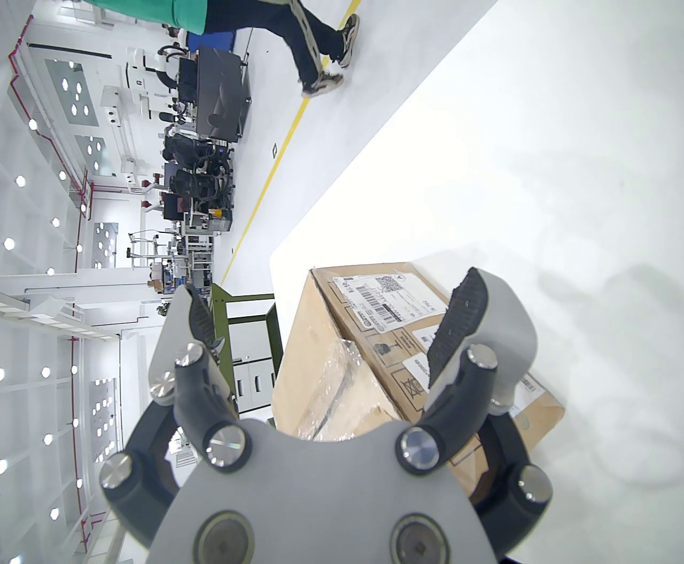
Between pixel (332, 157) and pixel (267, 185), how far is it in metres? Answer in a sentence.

In the real scene, pixel (267, 185) and pixel (332, 157) are separated by 1.42 m, point to point.

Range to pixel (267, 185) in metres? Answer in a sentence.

The estimated depth of pixel (267, 185) from the camera is 2.86 m.

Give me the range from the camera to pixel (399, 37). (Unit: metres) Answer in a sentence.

The distance from the camera to pixel (399, 37) comes out to 1.10 m.

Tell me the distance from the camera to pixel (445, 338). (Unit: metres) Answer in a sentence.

Pixel (445, 338) has a depth from the camera of 0.09 m.

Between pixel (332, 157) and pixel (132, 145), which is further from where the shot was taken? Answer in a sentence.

When pixel (132, 145) and pixel (332, 157) are compared by camera distance, the farther is pixel (132, 145).

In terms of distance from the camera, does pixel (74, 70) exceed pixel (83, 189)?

no

